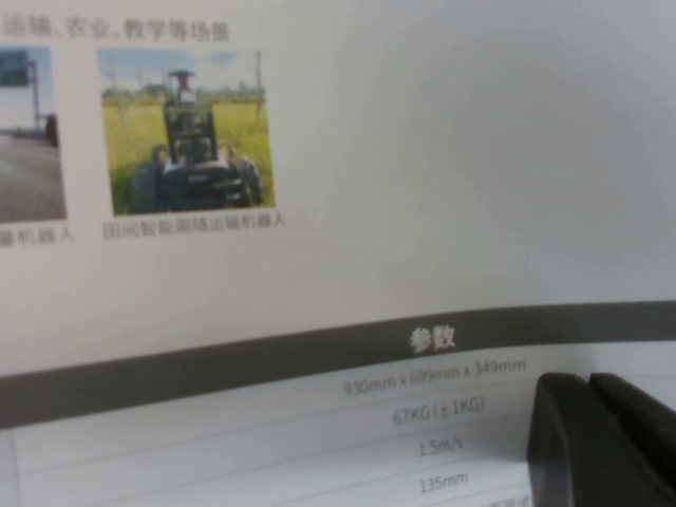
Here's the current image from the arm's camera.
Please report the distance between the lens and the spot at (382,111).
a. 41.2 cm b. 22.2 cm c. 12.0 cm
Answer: c. 12.0 cm
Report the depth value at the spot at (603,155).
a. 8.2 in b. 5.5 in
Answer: b. 5.5 in
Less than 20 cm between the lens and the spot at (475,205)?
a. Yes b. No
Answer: a. Yes
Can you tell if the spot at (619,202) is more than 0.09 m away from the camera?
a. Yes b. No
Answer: a. Yes
